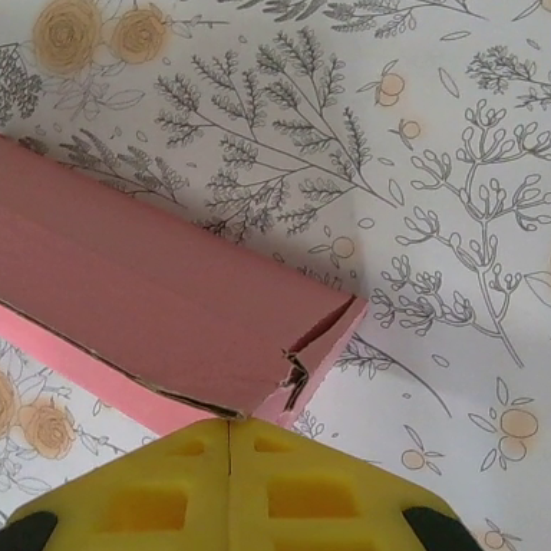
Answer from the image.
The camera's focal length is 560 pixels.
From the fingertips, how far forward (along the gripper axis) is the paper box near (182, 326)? 3.0 cm
